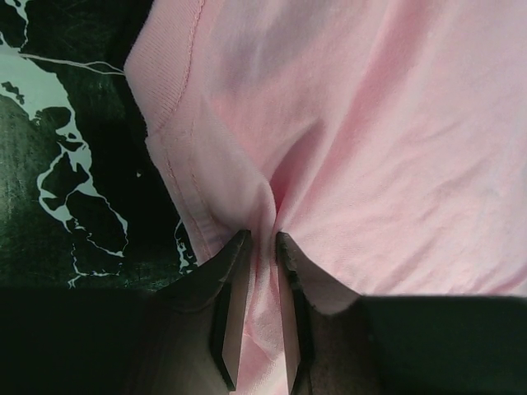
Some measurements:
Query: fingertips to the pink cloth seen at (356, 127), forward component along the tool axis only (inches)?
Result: 1.9in ahead.
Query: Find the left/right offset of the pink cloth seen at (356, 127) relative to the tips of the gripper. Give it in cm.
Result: About 4.7cm to the right, I think.
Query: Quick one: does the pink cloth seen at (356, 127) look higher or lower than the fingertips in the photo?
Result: The pink cloth seen at (356, 127) is higher in the photo.
